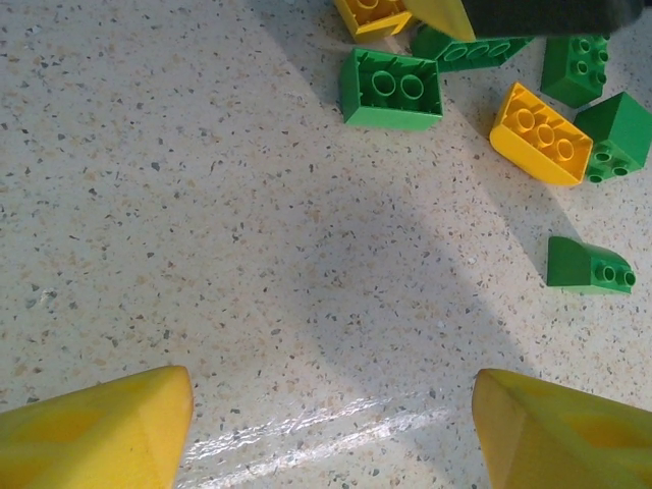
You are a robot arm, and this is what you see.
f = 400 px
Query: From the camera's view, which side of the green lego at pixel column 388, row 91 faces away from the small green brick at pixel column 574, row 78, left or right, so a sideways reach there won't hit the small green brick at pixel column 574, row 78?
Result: left
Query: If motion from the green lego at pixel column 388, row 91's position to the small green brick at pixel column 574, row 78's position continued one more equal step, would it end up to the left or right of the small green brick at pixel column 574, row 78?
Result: right
